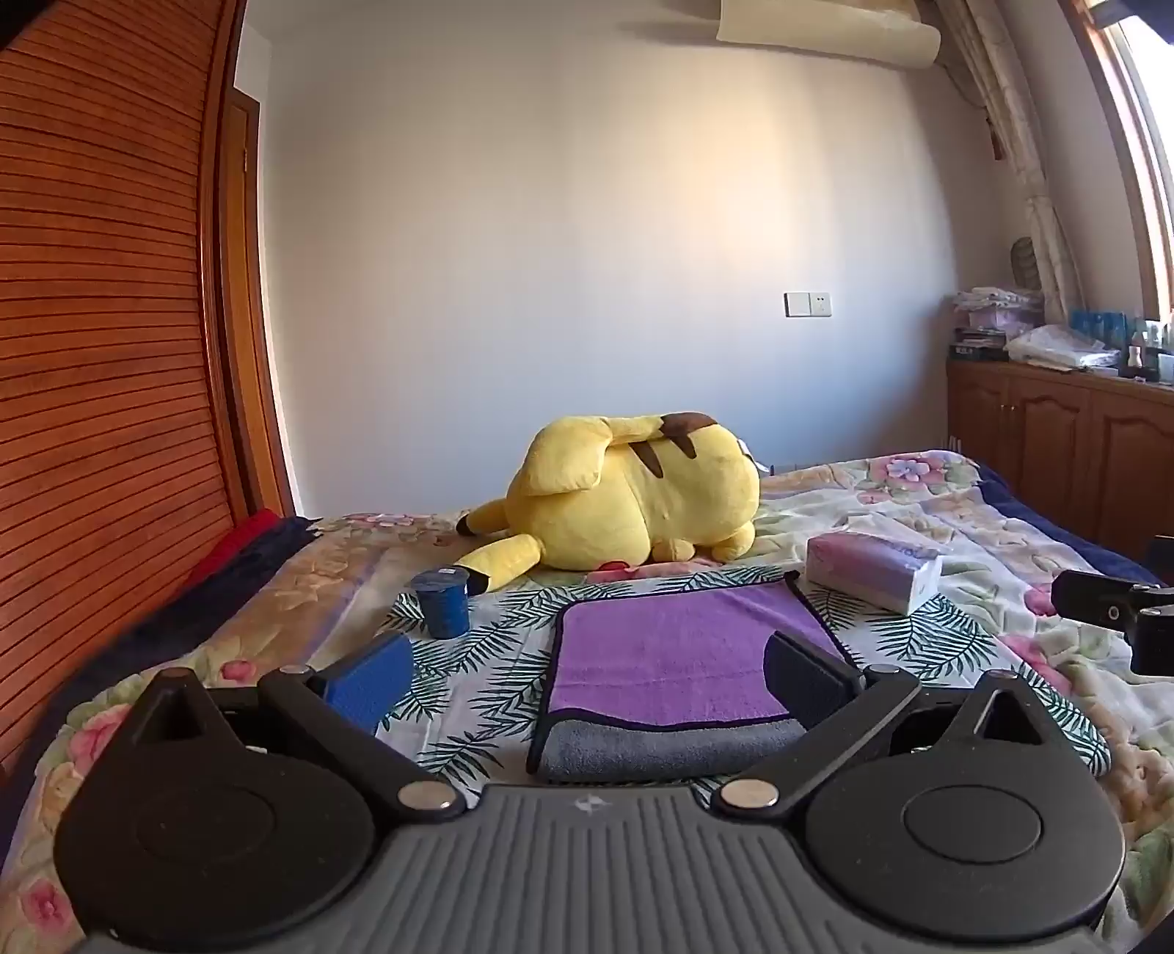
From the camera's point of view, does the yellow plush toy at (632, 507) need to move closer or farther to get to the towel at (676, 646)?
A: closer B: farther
A
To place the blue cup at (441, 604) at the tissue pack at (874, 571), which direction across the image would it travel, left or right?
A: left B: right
B
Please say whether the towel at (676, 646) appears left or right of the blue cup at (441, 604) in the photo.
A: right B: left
A
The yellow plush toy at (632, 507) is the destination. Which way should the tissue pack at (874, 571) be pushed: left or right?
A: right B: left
B
